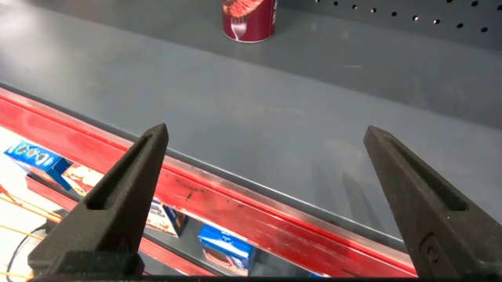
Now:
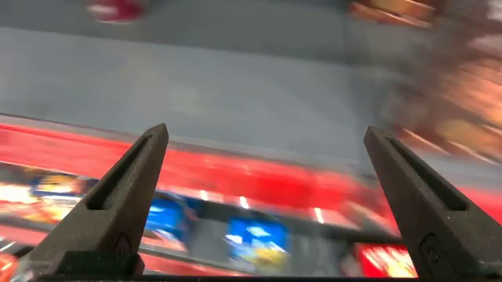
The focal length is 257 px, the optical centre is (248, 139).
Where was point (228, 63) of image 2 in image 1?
[397, 116]
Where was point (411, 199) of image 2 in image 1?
on the gripper
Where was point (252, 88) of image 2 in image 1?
[441, 162]
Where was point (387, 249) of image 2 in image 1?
out of view
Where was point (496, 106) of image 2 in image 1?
out of view
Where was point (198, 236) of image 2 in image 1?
[261, 267]
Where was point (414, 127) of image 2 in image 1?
out of view
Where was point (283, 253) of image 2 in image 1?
out of view
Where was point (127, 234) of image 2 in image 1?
on the gripper
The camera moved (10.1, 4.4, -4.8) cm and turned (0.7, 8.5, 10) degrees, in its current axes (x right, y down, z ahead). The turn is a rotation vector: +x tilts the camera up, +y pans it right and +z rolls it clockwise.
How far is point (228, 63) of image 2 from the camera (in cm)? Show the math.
Same point in image 1: (397, 116)
Lens distortion: small
Without the rotation = (397, 116) rotated by (-0.7, -8.5, -10) degrees = (344, 100)
Parallax in x = 344 − 228 = 116 px
Pixels from centre = 344 − 248 = 96 px
Depth = (focal length × move right − pixels from centre × move ahead) / parallax = (257 × 10.1 − 96 × (-4.8)) / 116 = (2595.7 − (-460.8)) / 116 = 3056.5 / 116 = 26.3 cm
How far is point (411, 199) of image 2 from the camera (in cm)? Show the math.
Same point in image 1: it moves with the camera, so can't triangulate
Depth ≈ 8.7 cm
